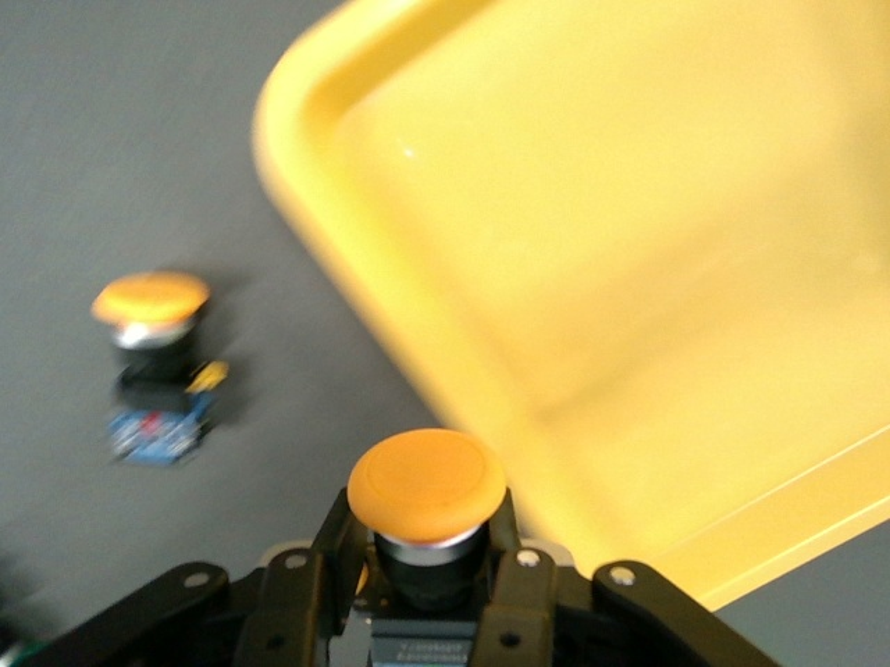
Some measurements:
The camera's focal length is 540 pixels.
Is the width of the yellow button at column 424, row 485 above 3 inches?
no
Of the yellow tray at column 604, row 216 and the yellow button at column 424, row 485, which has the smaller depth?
the yellow button
